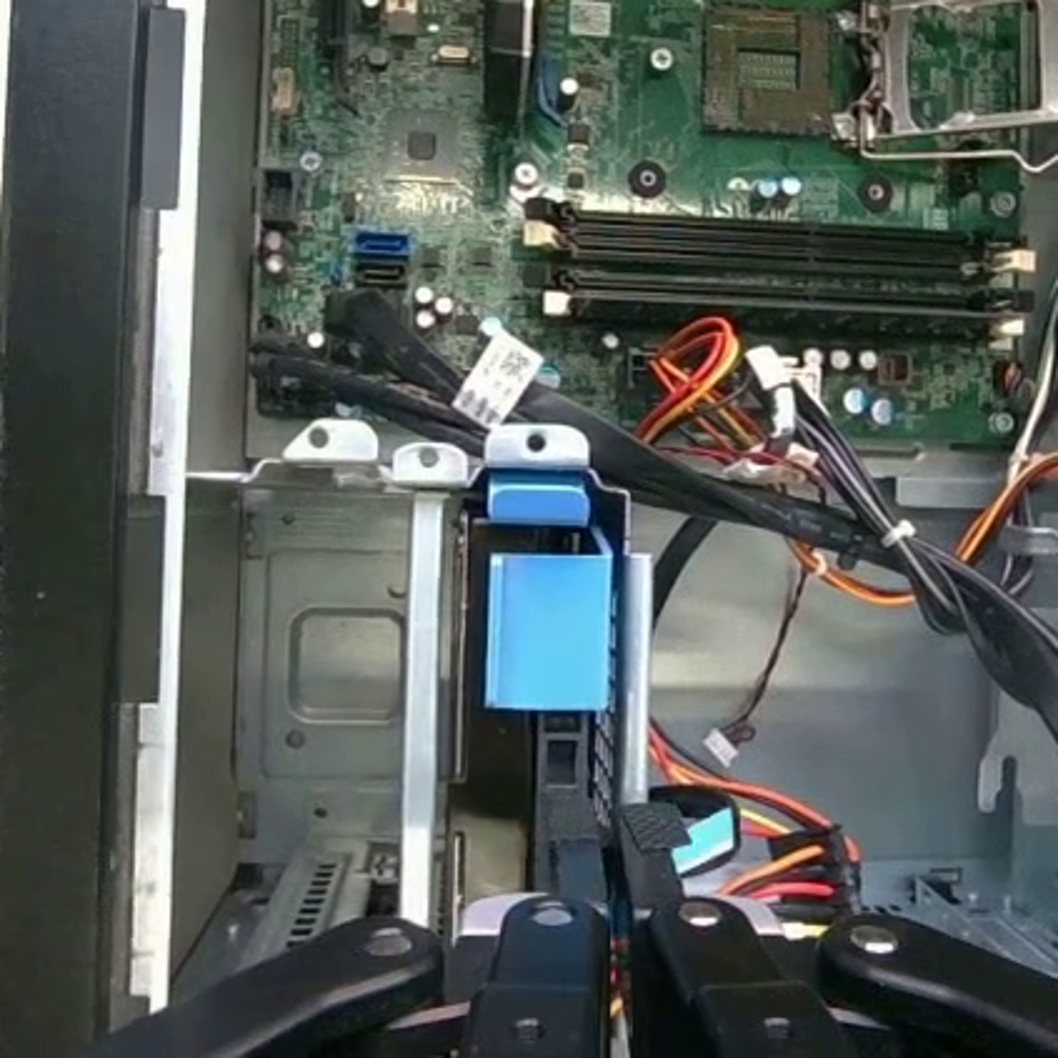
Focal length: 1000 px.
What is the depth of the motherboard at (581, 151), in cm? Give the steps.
Real size ~ 22.5 cm
Edges: (261, 151), (974, 151)
Apparent size = 974 - 261 = 713 px
Depth = focal length * real size / apparent size = 1000 * 22.5 / 713 = 31.6 cm
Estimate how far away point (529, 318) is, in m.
0.310
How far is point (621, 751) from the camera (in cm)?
17.5
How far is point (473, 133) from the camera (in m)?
0.311
